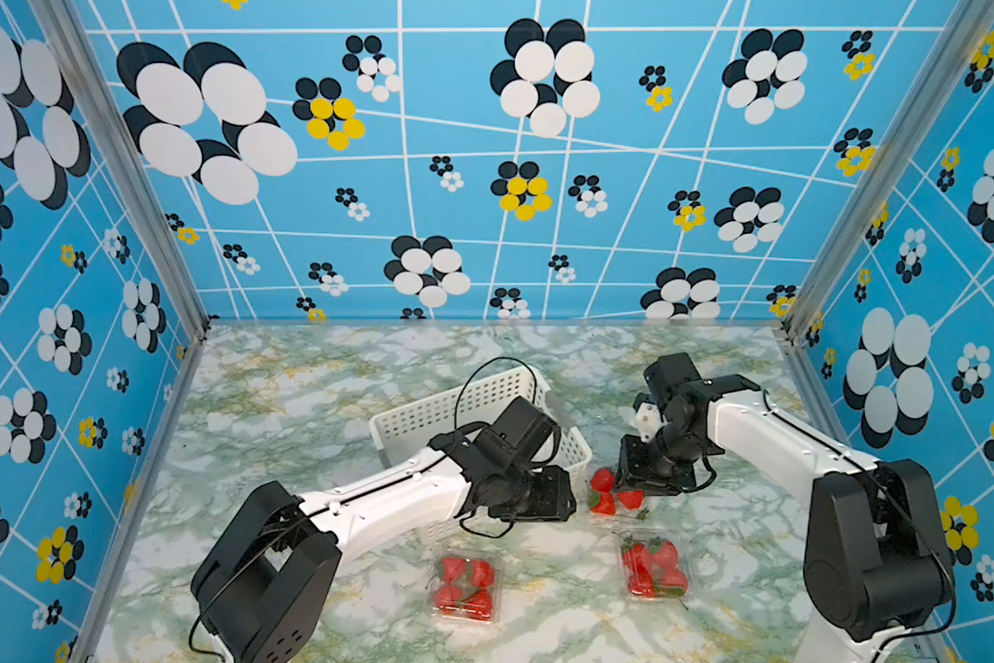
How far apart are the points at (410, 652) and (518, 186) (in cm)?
73.6
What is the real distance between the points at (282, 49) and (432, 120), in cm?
23.2
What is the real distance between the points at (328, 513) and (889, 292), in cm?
96.9
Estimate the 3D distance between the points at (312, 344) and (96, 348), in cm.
37.0
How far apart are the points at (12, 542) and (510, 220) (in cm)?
86.0
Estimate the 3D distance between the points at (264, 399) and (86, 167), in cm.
44.7
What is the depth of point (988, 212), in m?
0.82
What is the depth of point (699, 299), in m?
1.23
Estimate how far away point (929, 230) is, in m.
0.92
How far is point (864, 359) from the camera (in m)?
1.07
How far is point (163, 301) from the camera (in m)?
1.16
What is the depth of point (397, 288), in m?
1.21
